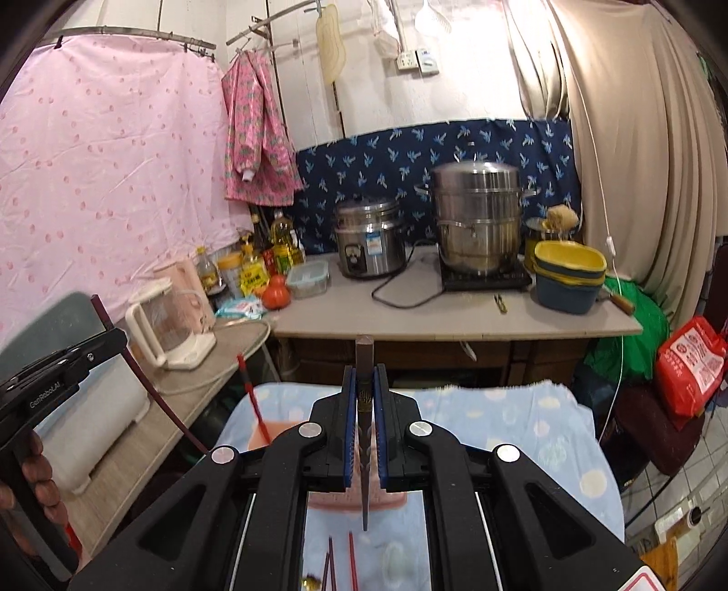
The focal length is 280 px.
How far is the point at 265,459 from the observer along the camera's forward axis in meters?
0.062

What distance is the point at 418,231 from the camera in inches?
46.20

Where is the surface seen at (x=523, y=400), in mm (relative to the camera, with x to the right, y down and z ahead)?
(298, 179, 452)

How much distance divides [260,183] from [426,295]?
85.5cm

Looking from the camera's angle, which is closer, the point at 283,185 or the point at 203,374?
the point at 203,374

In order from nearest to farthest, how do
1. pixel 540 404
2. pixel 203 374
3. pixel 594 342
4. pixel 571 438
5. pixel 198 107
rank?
pixel 571 438, pixel 540 404, pixel 203 374, pixel 594 342, pixel 198 107

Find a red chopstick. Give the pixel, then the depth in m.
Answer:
[253,400], 0.335 m

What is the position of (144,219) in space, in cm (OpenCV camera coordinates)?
(-71.3, -27.7, 67.0)

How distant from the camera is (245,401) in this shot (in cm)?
57.5

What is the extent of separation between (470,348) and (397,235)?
47.1 cm

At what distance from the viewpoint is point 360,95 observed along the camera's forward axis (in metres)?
0.989

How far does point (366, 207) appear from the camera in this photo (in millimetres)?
883

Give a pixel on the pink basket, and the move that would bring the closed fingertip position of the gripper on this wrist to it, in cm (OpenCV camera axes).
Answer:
[355, 500], offset (-1.6, 23.2, 19.2)

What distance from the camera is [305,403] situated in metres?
0.538

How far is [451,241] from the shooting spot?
0.783 m

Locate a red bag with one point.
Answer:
(692, 364)

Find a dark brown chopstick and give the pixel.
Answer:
[364, 364]

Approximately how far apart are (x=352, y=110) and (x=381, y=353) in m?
1.030

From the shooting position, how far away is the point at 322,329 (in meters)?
0.759

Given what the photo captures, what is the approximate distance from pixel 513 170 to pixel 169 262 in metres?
1.028

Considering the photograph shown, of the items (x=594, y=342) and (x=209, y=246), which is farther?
(x=209, y=246)
